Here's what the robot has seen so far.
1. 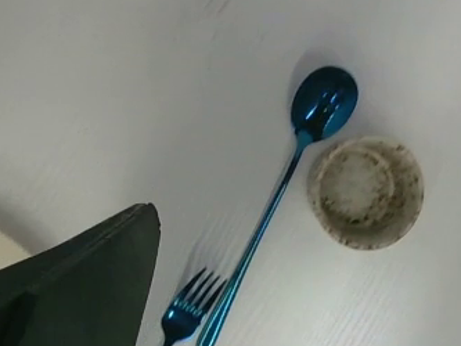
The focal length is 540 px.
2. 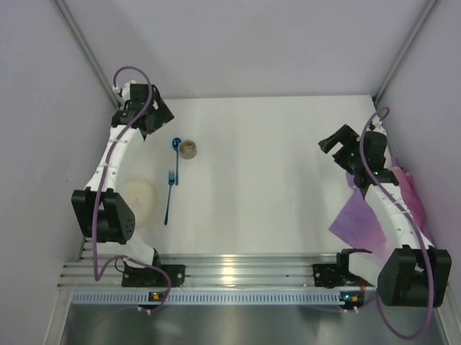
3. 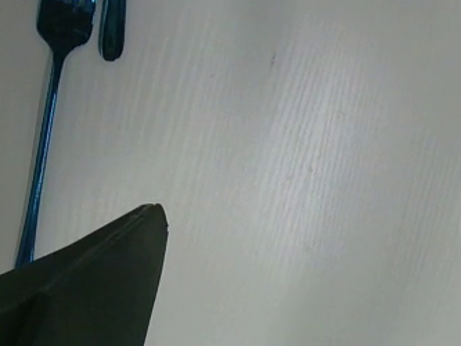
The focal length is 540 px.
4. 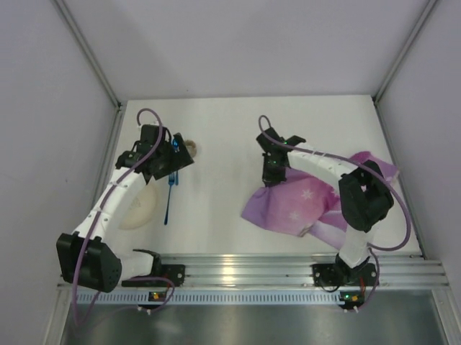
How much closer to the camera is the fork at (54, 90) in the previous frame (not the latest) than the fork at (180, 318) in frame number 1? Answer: 0.098 m.
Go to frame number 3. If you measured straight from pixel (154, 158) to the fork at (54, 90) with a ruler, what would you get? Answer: 0.057 m.
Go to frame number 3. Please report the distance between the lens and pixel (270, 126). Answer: 0.293 m.
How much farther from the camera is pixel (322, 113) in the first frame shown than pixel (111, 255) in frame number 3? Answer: 0.225 m.
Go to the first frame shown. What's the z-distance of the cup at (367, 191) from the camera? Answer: 0.364 m.
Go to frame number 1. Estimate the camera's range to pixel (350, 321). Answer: 0.373 m.
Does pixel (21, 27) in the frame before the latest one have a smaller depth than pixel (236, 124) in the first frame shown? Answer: Yes.
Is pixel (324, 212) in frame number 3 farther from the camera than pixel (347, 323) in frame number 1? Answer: No.
